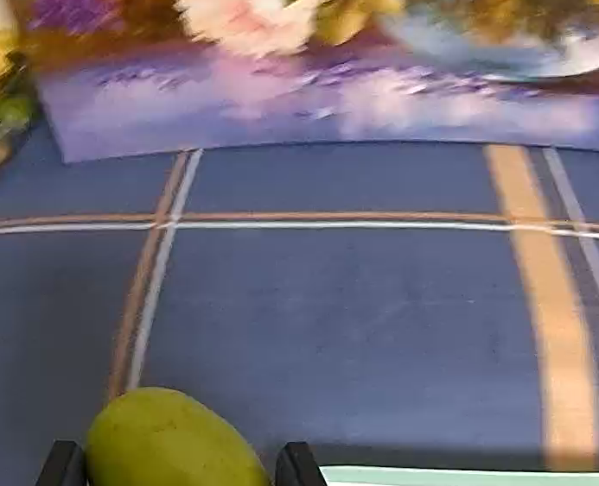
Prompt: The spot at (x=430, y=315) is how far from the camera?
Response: 24.3 cm.

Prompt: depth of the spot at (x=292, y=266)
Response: 27.0 cm.

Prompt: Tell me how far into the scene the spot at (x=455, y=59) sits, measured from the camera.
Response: 29.5 cm.

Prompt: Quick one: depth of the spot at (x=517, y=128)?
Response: 31.6 cm.

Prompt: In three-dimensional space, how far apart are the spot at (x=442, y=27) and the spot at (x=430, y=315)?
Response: 16.4 cm.

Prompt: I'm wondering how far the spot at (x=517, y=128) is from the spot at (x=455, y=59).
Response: 6.0 cm.

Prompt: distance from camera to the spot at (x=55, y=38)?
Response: 29.7 cm.

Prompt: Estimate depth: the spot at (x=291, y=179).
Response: 31.5 cm.

